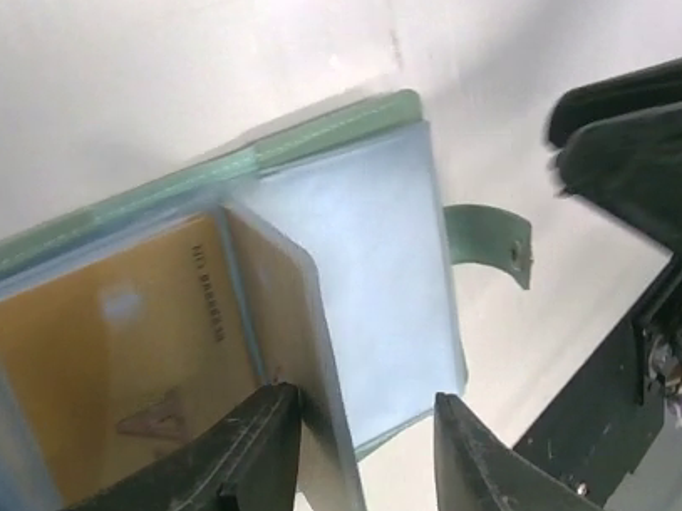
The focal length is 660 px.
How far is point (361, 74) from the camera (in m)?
0.190
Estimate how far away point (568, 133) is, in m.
0.164
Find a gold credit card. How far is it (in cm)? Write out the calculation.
Location: (123, 359)
Edges: (21, 409), (237, 304)
Span in the image = sqrt((237 - 21)^2 + (409 - 304)^2) = 240 px
Physical span: about 5.5 cm
Depth = focal length * physical span / span in the image = 660 * 5.5 / 240 = 15.1 cm
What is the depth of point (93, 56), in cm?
13.5
